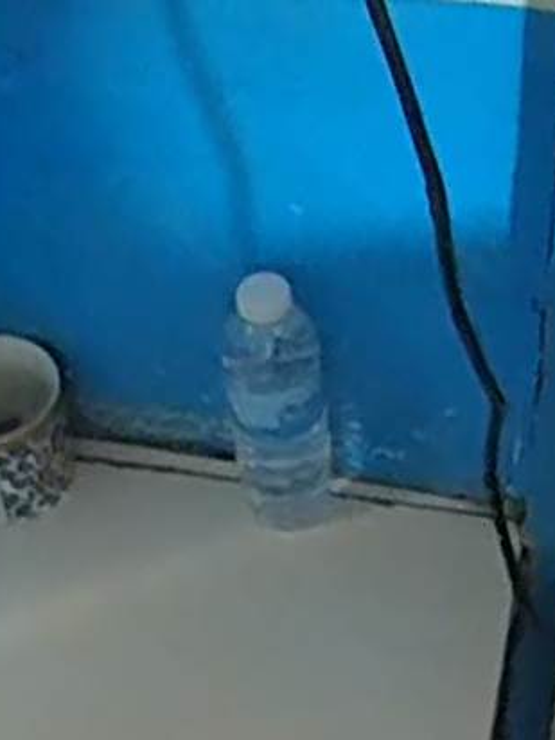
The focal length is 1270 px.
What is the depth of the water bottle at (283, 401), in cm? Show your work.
Edge pixels: (257, 271), (295, 530)
Physical size ~ 16.7 cm
Size in the image = sqrt((295 - 257)**2 + (530 - 271)**2) = 262 px
Distance = focal length * physical size / size in the image = 1270 * 16.7 / 262 = 81.0 cm
